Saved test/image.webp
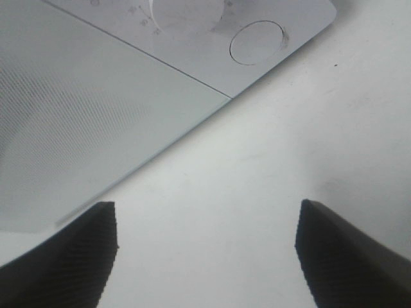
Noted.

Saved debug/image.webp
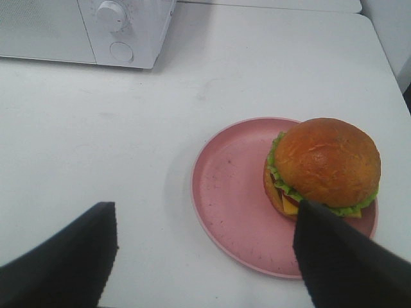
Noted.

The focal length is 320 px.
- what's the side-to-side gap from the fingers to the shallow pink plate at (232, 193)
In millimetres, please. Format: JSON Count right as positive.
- {"right_mm": 37}
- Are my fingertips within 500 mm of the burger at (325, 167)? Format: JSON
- {"value": true}
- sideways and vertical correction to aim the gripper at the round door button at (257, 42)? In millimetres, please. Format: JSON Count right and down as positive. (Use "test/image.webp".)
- {"right_mm": 37, "down_mm": -58}
